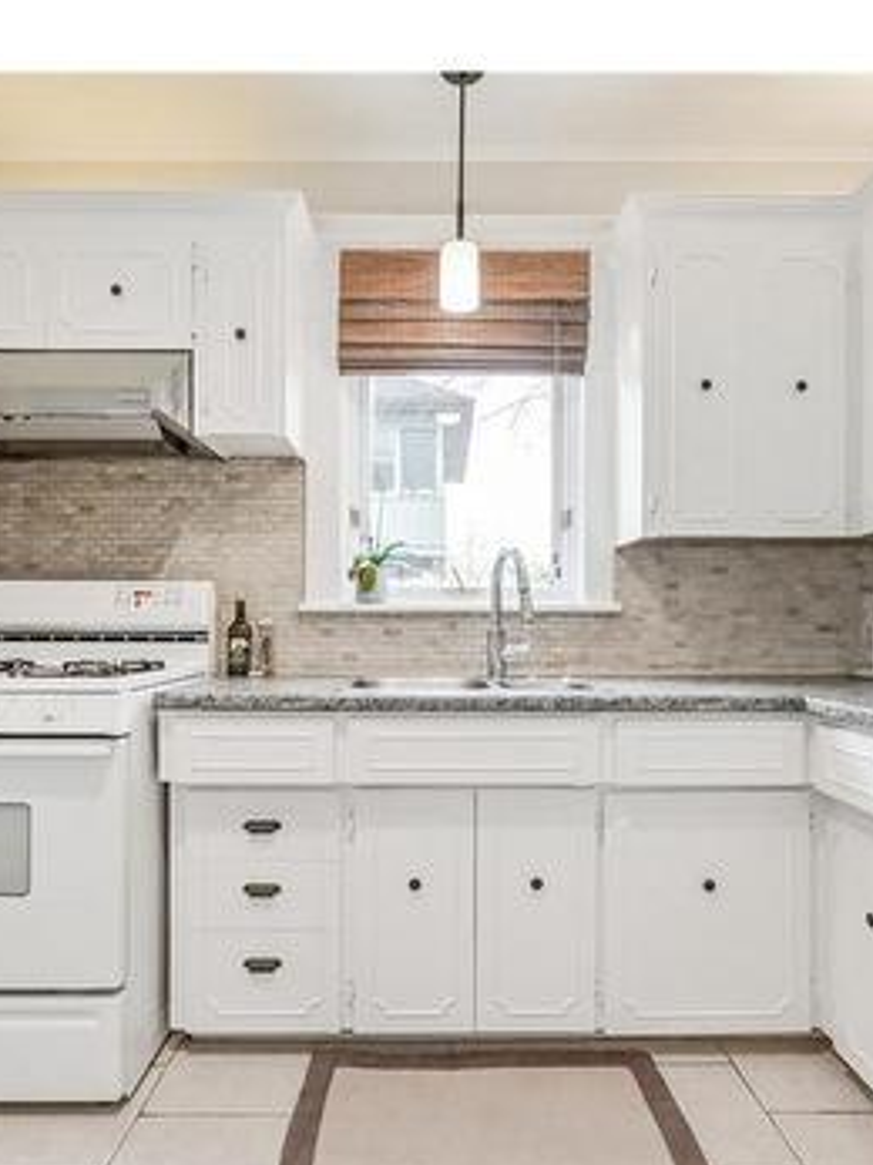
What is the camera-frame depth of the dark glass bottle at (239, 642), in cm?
315.7
